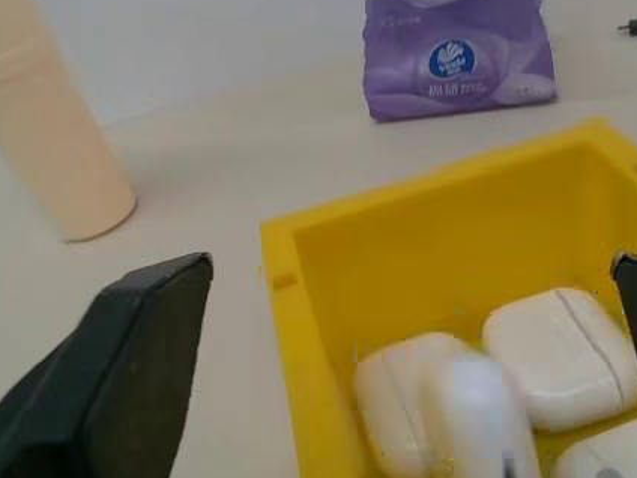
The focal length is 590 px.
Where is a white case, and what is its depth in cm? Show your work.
Location: (565, 353)
Edge pixels: (533, 296), (595, 420)
Size in pixels = sqrt((595 - 533)^2 + (420 - 296)^2) = 139 px
Actual size ≈ 4.5 cm
Depth = focal length * actual size / size in pixels = 590 * 4.5 / 139 = 19.1 cm
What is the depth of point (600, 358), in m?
0.174
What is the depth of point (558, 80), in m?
0.369
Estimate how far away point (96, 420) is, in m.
0.060
